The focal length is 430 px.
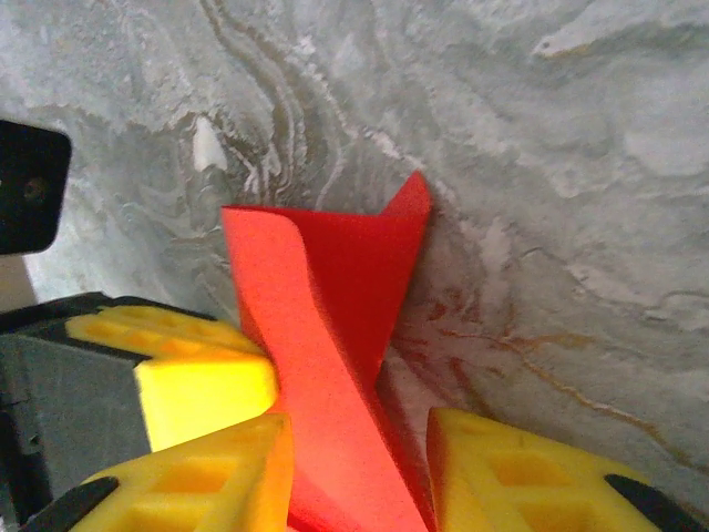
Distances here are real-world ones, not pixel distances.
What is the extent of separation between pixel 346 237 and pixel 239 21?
0.237ft

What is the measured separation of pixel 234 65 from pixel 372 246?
7.3cm

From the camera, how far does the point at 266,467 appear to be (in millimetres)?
69

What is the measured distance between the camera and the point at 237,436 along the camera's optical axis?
78 millimetres

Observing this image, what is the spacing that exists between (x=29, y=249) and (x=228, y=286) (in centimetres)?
6.7

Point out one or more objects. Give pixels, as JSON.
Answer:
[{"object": "sheet", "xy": [321, 333]}]

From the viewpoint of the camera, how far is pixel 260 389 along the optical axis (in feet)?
0.427

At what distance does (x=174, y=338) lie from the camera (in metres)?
0.132

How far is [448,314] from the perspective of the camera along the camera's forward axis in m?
0.091

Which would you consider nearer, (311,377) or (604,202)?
(604,202)

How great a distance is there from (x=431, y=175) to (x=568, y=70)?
0.098 ft

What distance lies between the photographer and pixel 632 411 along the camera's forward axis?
0.070m

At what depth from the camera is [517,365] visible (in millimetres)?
83

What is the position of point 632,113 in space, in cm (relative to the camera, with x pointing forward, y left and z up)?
(6.1, -3.9, 2.2)

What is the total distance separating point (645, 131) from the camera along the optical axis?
6.1 cm

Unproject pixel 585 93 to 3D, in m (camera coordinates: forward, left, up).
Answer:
(0.065, -0.035, 0.026)

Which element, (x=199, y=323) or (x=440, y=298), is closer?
(x=440, y=298)

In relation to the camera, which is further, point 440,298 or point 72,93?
point 72,93
